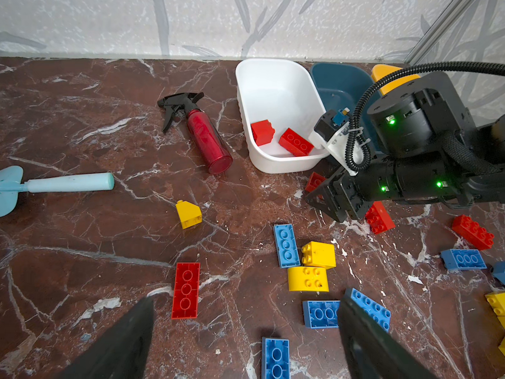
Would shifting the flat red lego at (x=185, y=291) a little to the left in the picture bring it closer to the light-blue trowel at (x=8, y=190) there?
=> yes
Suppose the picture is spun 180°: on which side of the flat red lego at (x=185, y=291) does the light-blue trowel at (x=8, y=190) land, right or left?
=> right
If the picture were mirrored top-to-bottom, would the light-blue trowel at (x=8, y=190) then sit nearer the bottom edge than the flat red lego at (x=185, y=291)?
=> yes
